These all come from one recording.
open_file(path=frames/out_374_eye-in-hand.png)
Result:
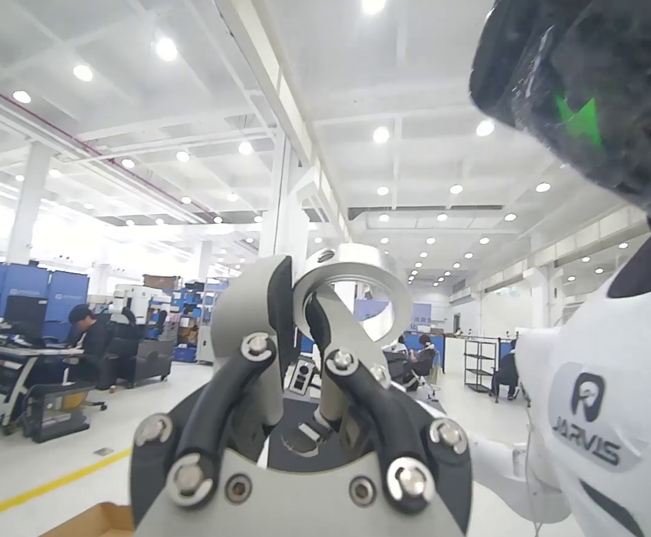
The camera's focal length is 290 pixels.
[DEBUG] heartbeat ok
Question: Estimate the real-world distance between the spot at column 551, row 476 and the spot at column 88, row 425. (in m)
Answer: 3.52

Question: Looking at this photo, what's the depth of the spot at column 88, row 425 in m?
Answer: 2.45

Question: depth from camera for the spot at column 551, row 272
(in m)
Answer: 7.43

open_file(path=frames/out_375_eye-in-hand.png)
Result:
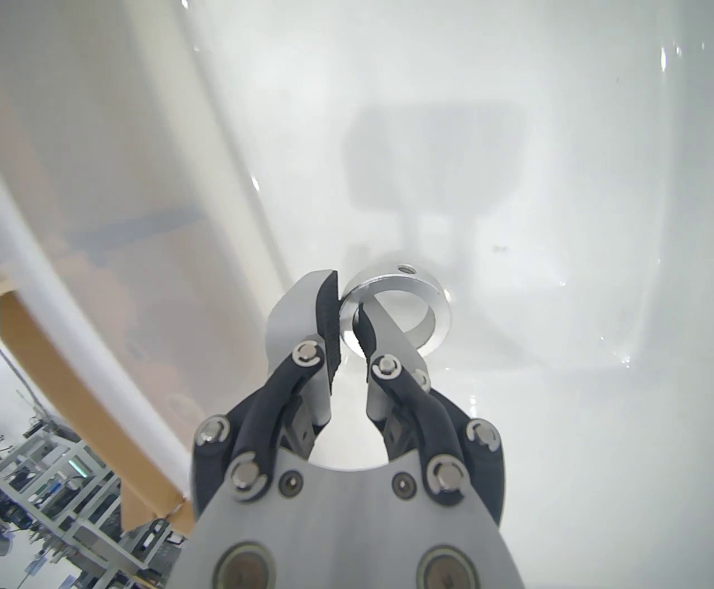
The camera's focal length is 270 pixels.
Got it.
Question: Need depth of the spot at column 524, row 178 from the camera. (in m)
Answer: 0.10

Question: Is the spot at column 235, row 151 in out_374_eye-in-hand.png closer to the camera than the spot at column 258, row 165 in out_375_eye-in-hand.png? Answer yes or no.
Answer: no

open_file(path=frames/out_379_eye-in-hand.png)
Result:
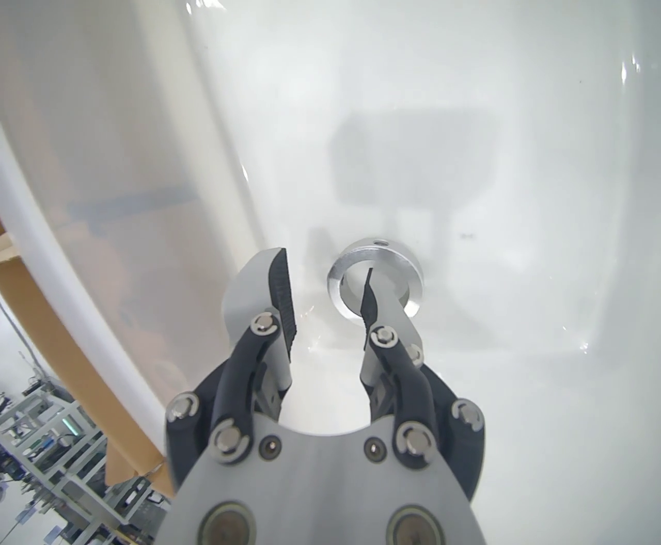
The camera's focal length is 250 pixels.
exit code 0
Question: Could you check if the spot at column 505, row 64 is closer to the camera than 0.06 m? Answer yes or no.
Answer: no

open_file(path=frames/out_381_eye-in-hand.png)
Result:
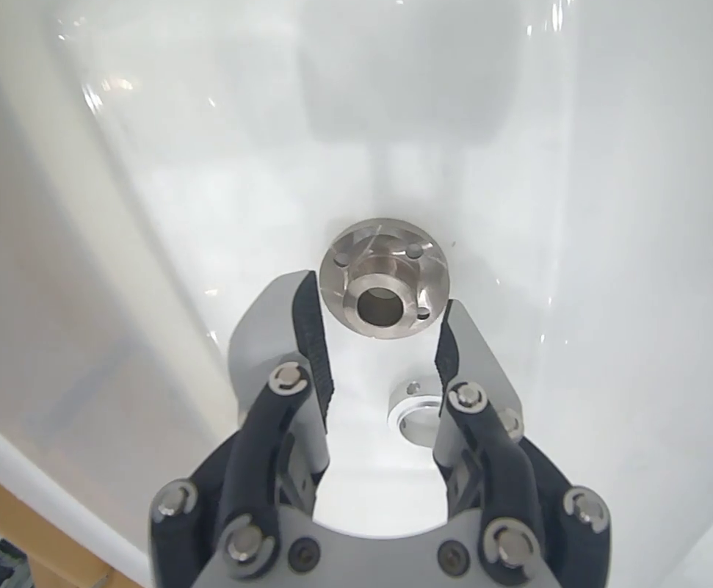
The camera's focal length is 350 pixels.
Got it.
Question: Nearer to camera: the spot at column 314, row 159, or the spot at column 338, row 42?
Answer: spot at column 338, row 42

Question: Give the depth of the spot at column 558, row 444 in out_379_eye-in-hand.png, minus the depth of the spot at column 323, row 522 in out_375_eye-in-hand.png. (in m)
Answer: 0.10

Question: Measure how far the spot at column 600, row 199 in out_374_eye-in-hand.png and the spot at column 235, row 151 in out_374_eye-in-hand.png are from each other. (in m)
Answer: 6.91

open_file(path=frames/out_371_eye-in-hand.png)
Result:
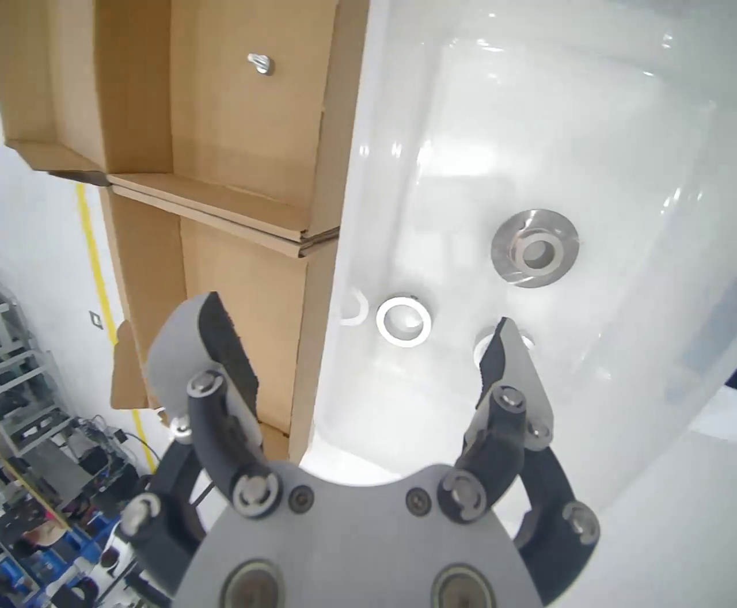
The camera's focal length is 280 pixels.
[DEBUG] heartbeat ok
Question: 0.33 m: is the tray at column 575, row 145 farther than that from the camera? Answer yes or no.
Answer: no

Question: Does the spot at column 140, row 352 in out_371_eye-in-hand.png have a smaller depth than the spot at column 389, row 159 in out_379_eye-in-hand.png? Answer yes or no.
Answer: no

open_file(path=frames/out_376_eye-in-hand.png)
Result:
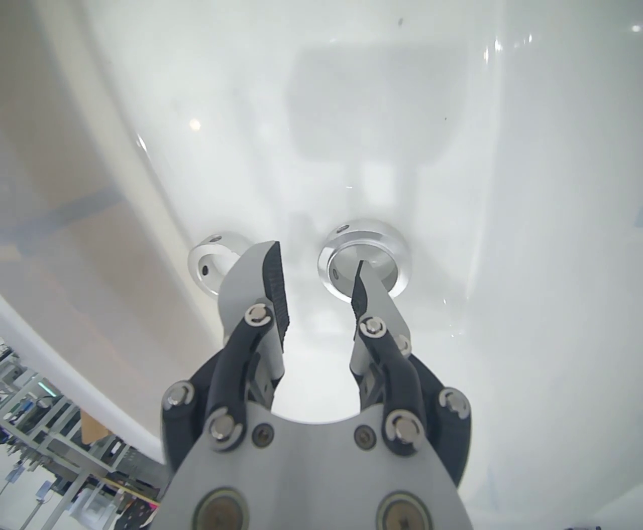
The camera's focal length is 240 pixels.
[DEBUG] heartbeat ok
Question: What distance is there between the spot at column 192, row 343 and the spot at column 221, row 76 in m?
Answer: 0.19

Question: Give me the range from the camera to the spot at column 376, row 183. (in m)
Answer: 0.12

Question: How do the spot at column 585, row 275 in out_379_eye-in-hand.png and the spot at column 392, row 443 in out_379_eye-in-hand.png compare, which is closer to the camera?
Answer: spot at column 392, row 443 in out_379_eye-in-hand.png

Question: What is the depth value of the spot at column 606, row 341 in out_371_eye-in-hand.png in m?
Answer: 0.20

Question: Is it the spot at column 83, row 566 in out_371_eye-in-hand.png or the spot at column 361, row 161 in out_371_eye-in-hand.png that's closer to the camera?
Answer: spot at column 361, row 161 in out_371_eye-in-hand.png

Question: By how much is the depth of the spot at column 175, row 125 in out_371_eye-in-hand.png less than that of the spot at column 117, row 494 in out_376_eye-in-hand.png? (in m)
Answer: 2.51

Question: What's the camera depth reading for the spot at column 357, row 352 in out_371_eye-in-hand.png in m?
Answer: 0.29

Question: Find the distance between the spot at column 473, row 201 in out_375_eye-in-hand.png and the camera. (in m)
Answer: 0.11

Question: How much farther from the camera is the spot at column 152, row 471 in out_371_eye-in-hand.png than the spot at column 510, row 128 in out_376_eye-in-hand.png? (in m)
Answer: 2.61

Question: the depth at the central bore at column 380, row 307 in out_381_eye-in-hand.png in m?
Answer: 0.14

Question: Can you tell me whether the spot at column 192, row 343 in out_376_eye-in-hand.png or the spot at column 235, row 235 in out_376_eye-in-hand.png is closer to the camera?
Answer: spot at column 235, row 235 in out_376_eye-in-hand.png

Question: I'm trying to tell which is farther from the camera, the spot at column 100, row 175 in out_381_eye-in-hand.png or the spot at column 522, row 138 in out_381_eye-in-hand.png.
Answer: spot at column 100, row 175 in out_381_eye-in-hand.png

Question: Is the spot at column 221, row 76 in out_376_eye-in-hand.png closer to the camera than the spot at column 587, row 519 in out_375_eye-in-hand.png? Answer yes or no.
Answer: yes

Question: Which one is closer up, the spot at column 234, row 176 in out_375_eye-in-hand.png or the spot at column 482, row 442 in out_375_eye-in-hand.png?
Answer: spot at column 482, row 442 in out_375_eye-in-hand.png

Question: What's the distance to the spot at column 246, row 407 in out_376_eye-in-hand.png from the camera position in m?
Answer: 0.06

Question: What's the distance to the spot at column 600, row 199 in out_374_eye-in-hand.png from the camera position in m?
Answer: 5.75

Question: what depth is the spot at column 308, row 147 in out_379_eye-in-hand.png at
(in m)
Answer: 0.12

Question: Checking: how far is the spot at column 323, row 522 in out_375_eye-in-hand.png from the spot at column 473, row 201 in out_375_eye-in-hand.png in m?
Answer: 0.12

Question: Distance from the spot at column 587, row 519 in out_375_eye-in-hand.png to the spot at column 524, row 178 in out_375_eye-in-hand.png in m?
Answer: 0.26

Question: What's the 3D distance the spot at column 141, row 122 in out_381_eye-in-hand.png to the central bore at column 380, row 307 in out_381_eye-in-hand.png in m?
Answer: 0.12

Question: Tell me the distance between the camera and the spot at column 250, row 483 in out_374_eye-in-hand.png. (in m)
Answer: 0.06

